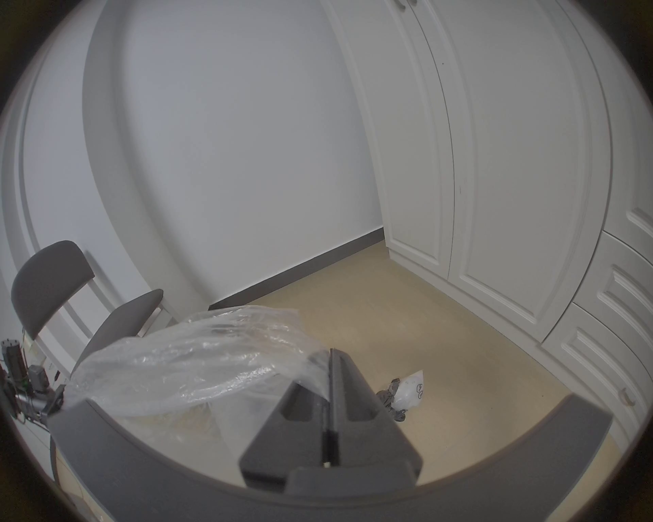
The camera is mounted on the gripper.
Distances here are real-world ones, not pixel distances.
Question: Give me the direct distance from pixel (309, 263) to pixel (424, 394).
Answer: ~0.829 metres

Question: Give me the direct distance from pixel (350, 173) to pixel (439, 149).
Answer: ~0.560 metres

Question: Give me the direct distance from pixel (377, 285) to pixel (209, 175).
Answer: ~0.936 metres

